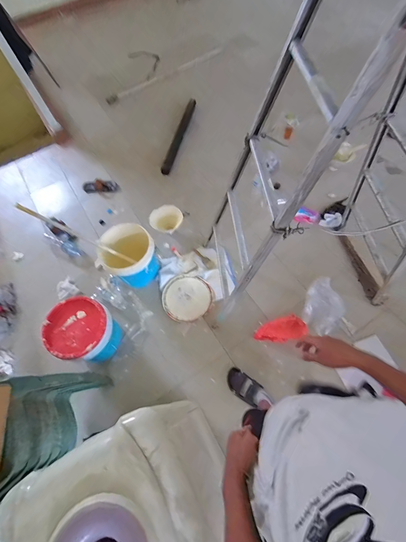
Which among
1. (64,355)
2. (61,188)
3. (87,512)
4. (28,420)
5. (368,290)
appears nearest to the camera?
(87,512)

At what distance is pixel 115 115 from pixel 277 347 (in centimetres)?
231.1

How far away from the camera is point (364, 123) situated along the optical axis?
0.94 metres

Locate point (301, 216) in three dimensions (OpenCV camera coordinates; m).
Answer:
(0.630, -0.345, 1.640)

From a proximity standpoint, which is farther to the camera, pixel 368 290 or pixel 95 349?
pixel 368 290

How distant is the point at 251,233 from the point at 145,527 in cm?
141.5

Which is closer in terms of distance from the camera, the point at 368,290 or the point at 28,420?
the point at 28,420

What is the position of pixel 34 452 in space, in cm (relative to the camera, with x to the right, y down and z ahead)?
(-46.7, 50.4, 71.5)

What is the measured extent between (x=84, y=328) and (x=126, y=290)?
0.39 meters

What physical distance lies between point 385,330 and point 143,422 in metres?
1.37

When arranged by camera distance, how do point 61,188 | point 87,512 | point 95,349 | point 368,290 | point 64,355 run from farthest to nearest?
point 61,188 → point 368,290 → point 95,349 → point 64,355 → point 87,512

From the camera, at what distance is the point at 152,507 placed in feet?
1.32

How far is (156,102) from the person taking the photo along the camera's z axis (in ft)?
6.87

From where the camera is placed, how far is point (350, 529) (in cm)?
18.3

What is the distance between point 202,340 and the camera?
141.7 centimetres

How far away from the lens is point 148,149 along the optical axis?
6.652 ft

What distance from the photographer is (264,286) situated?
1434mm

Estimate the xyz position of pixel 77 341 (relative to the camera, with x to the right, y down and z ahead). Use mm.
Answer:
(-560, 313, 1147)

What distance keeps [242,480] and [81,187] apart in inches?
77.29

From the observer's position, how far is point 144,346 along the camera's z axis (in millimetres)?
1399

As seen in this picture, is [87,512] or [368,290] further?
[368,290]

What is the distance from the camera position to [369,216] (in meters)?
1.36

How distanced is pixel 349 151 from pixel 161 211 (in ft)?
4.39
